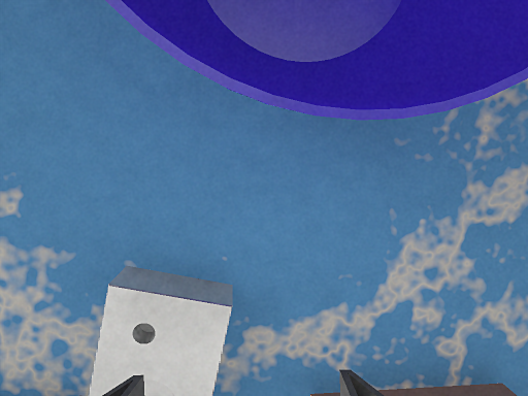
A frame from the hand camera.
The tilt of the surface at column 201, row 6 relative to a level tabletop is 61 deg.
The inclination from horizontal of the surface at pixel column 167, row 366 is 0 deg.
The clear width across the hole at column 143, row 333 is 1.0 cm.
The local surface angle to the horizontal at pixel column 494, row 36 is 71 deg.
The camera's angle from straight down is 8 deg.
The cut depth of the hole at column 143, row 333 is 1.1 cm.
